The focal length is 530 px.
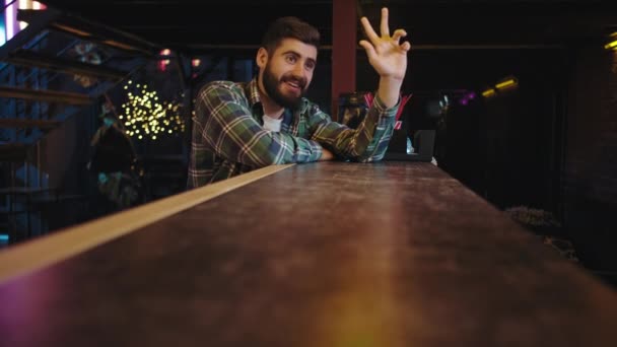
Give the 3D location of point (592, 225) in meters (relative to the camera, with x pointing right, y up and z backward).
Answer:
(3.35, -0.62, -6.26)

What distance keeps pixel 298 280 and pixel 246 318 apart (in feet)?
0.28

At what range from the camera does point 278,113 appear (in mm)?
2734

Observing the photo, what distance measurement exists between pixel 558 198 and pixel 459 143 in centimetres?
576

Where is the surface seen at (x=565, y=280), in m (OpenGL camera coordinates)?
(0.20, -0.08, -0.41)

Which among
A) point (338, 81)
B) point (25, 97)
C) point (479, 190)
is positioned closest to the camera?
point (338, 81)

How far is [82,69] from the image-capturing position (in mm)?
6352

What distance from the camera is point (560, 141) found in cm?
752

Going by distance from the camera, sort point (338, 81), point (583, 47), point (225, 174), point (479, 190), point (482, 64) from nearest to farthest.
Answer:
1. point (225, 174)
2. point (338, 81)
3. point (583, 47)
4. point (482, 64)
5. point (479, 190)

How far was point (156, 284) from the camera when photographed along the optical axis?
0.39 metres

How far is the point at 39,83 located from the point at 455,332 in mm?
8996

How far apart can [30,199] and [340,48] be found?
5.36 m

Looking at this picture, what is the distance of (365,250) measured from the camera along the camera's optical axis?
0.52 metres

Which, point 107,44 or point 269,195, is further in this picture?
point 107,44

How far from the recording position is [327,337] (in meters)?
0.30

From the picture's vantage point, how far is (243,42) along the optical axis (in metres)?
7.95

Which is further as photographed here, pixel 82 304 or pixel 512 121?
pixel 512 121

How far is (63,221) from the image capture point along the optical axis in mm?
8219

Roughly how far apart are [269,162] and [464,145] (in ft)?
38.4

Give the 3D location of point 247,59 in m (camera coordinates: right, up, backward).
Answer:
(-1.13, 2.10, -9.72)

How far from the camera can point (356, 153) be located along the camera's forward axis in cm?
245

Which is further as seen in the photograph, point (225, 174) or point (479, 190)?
point (479, 190)

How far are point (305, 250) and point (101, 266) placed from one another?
184 millimetres
